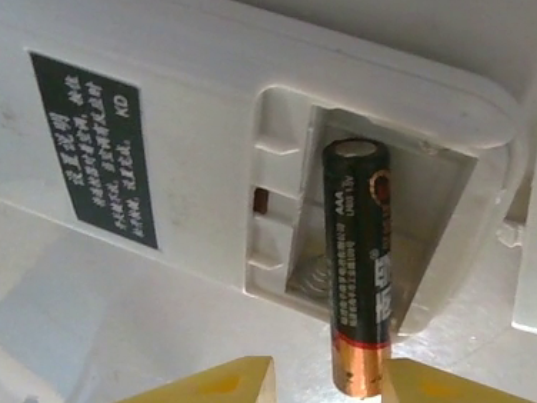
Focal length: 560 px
Tap the battery near 357,255 on its left side, camera view. Does the battery near 357,255 end up farther or closer, relative to the remote control? farther
Suppose the frame were flipped horizontally; would the remote control then be rightward of the battery near 357,255? yes
